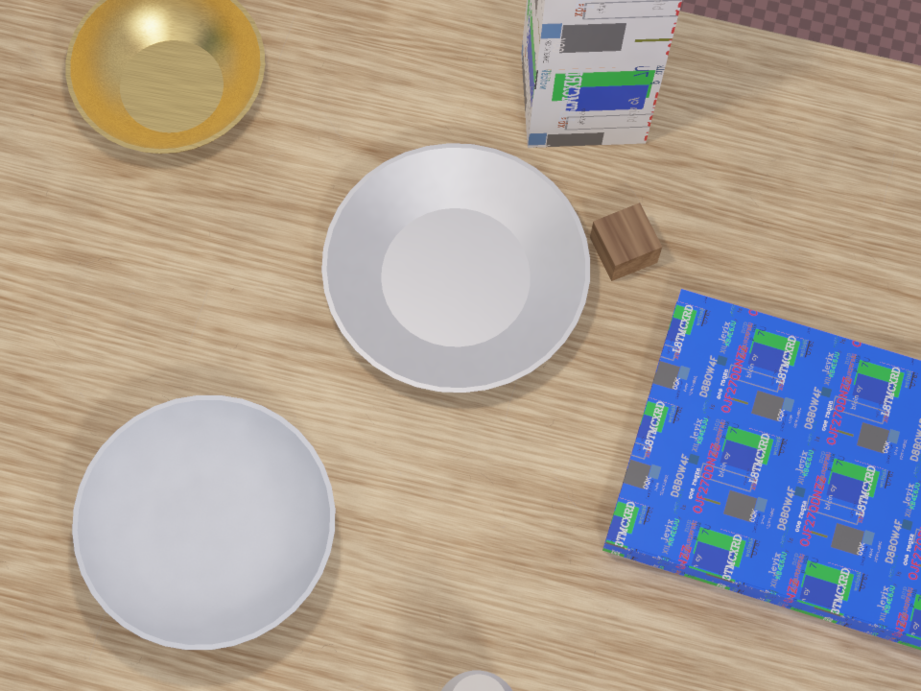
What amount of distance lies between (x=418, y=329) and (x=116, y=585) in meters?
0.242

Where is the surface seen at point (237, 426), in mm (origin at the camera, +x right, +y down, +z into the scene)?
(-135, 49, 1131)

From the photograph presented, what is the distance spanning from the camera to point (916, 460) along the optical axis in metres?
1.127

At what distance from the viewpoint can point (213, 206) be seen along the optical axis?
120.0 centimetres

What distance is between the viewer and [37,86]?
122.6 cm

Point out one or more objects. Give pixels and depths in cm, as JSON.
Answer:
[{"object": "block", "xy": [625, 242], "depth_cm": 116.9}]

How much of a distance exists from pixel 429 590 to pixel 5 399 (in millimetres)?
287

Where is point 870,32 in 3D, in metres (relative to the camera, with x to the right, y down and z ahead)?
(0.446, -0.341, 2.039)

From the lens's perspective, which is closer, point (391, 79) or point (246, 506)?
point (246, 506)

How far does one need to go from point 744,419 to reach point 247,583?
0.315 m

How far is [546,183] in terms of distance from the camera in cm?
118.4

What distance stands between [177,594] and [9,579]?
101 millimetres

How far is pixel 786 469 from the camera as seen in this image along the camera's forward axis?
1124 mm

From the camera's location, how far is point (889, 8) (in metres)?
2.050

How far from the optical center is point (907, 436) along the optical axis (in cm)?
113.2

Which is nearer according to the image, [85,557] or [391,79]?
[85,557]

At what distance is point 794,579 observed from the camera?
1101 millimetres
